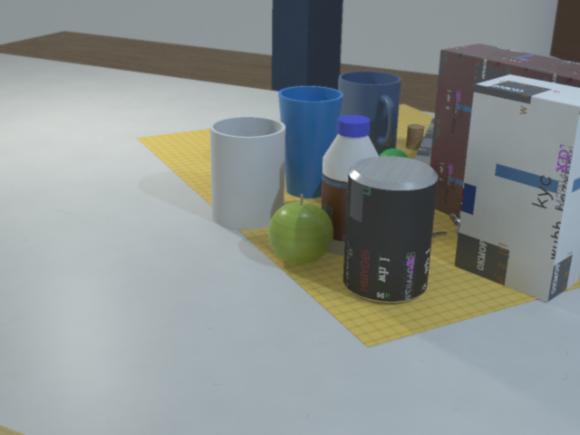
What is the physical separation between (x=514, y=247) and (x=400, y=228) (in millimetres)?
117

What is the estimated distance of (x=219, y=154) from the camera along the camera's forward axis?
778 mm

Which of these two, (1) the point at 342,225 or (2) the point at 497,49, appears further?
(2) the point at 497,49

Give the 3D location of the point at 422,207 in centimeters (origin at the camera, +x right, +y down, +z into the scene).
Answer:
(10.7, -0.8, 62.9)

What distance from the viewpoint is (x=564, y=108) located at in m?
0.610

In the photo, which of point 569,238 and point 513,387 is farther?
point 569,238

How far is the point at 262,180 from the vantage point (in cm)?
78.2

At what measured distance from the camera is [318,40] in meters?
3.315

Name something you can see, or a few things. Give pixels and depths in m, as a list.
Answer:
- mug (246, 170): 0.774 m

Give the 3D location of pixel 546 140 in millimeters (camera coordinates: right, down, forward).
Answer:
(206, -62, 629)

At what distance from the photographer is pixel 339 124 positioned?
71.6cm

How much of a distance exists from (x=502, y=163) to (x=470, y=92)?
14.2 centimetres

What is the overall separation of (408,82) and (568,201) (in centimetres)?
466.6

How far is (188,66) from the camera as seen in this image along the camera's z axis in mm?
5521

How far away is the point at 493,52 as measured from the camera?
79.1 centimetres

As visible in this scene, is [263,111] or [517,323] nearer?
[517,323]

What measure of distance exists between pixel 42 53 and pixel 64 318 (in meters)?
5.650

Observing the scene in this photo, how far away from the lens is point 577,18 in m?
5.770
